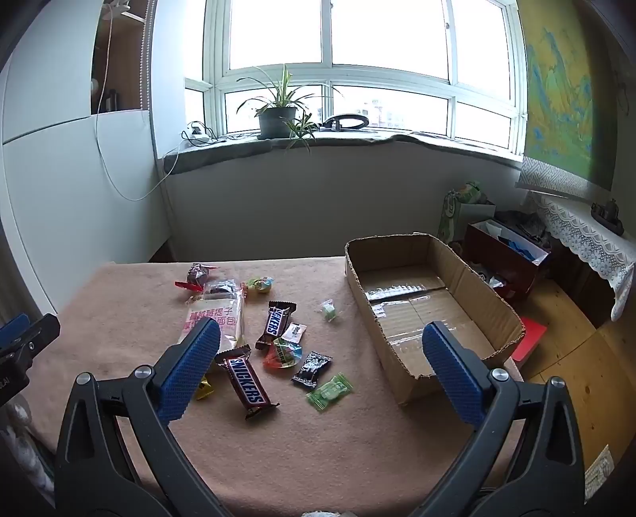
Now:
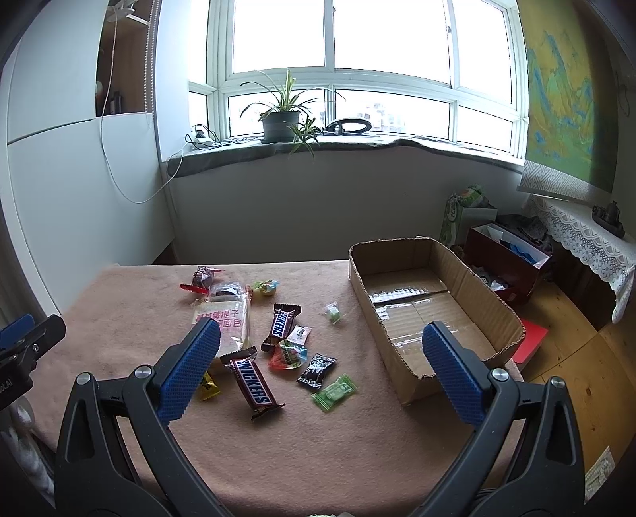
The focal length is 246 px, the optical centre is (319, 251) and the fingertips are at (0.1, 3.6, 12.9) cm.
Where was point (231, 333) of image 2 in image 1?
[225, 331]
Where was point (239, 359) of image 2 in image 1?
[232, 357]
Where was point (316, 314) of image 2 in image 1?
[311, 311]
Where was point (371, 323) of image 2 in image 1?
[367, 321]
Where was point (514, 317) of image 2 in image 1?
[513, 315]
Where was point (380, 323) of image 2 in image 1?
[376, 321]
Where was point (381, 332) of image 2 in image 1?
[377, 330]
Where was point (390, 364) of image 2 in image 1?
[386, 362]
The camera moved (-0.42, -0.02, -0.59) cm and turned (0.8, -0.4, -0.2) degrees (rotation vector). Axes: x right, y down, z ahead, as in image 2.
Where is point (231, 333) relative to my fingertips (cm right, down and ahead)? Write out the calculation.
Match in image 1: (225, 331)
Lens distortion: small
Without the rotation = (225, 331) rotated by (-0.8, 0.4, 0.2) degrees = (226, 334)
Disparity in x = 226 - 231 = -5 px, too small to triangulate
Estimated depth ~ 26.8 cm
Right of the camera ~ -10.4 cm
Down from the camera ~ 9.7 cm
Offset = (right, down, depth) - fingertips = (-10.4, 9.7, 26.8) - (0.1, 3.6, 12.9) = (-10.5, 6.1, 13.9) cm
Would closing now pinch that exact spot? no
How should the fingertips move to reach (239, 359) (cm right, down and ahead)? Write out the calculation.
Match in image 1: (232, 357)
Lens distortion: too large to triangulate
Estimated depth ~ 23.5 cm
Right of the camera ~ -8.6 cm
Down from the camera ~ 11.5 cm
Offset = (right, down, depth) - fingertips = (-8.6, 11.5, 23.5) - (0.1, 3.6, 12.9) = (-8.7, 7.9, 10.6) cm
Would closing now pinch that exact spot? no
